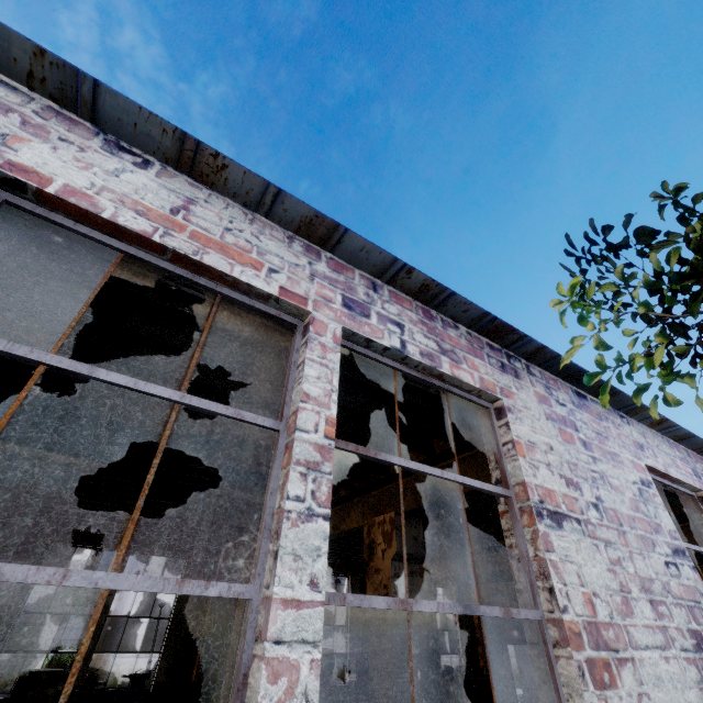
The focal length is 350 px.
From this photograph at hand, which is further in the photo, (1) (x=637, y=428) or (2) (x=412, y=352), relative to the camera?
(1) (x=637, y=428)

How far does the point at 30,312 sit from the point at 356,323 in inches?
115

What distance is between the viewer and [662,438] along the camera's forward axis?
5160 millimetres

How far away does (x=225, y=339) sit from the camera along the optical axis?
3.41 m

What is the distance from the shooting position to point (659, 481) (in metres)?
4.62

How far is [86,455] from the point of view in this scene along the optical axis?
216 inches

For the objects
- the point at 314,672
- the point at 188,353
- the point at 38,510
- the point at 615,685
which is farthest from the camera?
the point at 38,510

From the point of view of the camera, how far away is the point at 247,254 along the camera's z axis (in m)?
2.35

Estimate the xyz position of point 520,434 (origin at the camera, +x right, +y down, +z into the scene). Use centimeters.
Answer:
(147, 72, 307)

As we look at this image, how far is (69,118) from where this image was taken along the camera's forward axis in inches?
83.2

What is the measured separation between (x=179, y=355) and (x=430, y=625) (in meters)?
12.4

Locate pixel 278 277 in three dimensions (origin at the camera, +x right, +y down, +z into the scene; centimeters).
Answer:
(-50, -51, 240)

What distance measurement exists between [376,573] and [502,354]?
3850 millimetres

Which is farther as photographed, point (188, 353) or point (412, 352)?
point (188, 353)

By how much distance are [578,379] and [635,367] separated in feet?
6.32

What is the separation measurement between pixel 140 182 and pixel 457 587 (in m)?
19.7

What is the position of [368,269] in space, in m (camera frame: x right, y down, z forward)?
(0.15, -0.70, 3.01)

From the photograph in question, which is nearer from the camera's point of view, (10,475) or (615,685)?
(615,685)

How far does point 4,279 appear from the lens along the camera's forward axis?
2.69 metres

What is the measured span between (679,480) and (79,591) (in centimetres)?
6017

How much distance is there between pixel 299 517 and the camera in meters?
1.64

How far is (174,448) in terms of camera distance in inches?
204

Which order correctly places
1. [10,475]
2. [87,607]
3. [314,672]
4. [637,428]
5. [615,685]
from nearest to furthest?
[314,672] → [615,685] → [637,428] → [10,475] → [87,607]
